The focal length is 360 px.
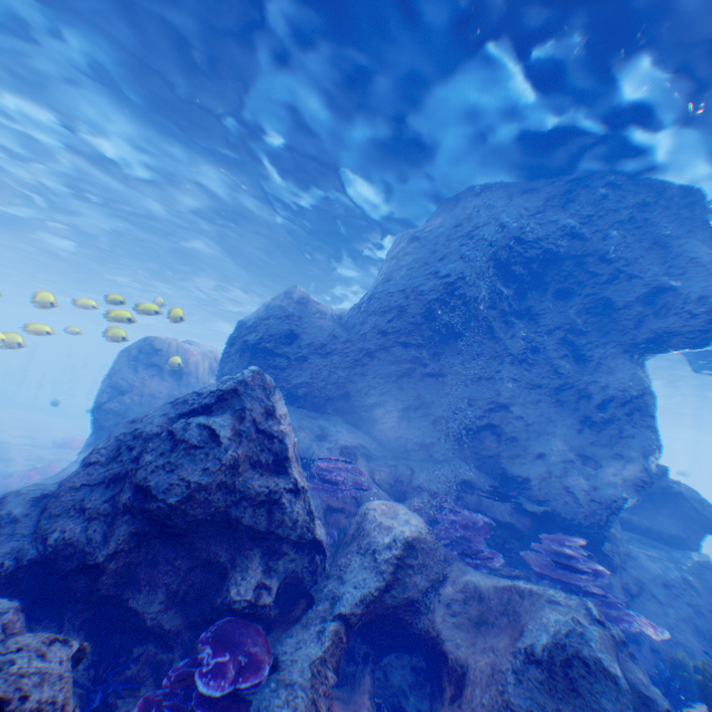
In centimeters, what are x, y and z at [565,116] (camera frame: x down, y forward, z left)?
(-577, 856, -504)

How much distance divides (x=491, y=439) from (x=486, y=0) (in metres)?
9.28

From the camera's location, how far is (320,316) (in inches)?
416

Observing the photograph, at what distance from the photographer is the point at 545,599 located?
502 centimetres

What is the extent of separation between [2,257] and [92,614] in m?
37.8

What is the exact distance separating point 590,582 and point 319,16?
40.4 ft

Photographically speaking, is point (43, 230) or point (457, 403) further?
point (43, 230)

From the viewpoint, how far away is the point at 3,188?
17.6m

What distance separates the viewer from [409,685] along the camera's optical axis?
18.8 ft

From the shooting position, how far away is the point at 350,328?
10547mm

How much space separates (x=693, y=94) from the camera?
7.56m

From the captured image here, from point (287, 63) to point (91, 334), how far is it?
7716 centimetres

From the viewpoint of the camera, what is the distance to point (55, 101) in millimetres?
11281

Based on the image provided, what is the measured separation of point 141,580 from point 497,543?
6.96 metres

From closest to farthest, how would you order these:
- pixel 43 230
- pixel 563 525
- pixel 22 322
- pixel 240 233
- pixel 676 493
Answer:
1. pixel 563 525
2. pixel 676 493
3. pixel 240 233
4. pixel 43 230
5. pixel 22 322

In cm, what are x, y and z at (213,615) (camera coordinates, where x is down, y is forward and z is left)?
(322, 441, 177)

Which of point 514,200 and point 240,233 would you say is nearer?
point 514,200

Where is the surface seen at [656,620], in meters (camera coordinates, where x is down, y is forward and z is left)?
(5.85, 7.89, -6.67)

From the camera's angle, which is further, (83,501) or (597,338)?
(597,338)

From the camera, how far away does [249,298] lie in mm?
27375

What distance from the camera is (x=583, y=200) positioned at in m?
9.96

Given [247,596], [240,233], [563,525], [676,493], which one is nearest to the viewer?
[247,596]

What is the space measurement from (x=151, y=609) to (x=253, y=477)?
1.86 meters
